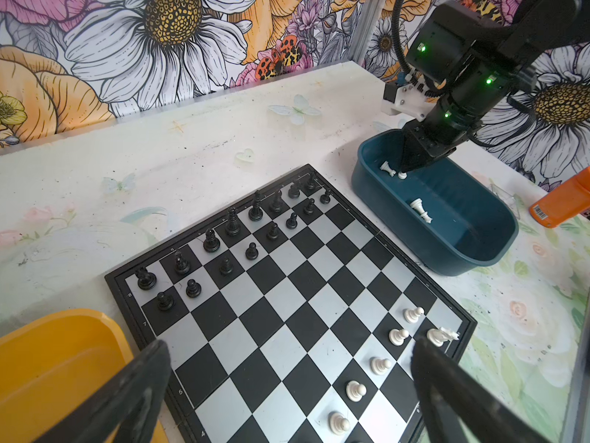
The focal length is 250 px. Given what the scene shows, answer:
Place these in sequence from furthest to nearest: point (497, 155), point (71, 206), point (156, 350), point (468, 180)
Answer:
point (497, 155) > point (468, 180) > point (71, 206) > point (156, 350)

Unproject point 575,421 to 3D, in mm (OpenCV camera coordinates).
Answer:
(333, 220, 308)

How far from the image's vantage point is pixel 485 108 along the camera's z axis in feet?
1.024

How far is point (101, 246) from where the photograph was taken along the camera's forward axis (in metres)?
0.307

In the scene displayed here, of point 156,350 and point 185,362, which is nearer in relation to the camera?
point 156,350

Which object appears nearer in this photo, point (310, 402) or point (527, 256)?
point (310, 402)

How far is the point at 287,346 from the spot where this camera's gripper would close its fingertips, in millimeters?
187

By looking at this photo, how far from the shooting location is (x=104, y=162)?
1.235 feet

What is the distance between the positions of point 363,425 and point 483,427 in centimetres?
21.9

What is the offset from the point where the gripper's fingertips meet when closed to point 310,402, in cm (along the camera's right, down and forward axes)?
(1.6, 11.5, 14.9)

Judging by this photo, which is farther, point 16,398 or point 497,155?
point 497,155

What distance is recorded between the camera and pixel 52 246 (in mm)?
296

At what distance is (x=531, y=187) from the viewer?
562mm

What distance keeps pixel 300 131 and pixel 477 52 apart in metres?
0.305

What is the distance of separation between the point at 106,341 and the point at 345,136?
499mm

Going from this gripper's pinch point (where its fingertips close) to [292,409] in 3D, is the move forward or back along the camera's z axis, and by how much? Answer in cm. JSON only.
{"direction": "forward", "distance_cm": 14.4}

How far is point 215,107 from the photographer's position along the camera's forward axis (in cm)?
50.4

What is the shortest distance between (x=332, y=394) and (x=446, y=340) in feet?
0.503

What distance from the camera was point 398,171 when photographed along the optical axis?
1.616 ft

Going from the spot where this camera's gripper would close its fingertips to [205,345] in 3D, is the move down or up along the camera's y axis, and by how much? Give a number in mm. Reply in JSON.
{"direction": "down", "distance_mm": 68}

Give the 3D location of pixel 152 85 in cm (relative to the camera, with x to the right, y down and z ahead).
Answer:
(-27.1, -24.2, 46.2)

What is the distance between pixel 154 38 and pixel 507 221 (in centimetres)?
64.0

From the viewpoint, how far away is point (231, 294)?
0.285 metres

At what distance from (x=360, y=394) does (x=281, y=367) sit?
80mm

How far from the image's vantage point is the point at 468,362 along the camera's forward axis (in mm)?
319

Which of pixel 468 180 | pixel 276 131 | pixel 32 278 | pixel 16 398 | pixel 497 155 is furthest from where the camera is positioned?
pixel 497 155

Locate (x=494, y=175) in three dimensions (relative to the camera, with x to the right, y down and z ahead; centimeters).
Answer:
(44.7, -9.8, 56.1)
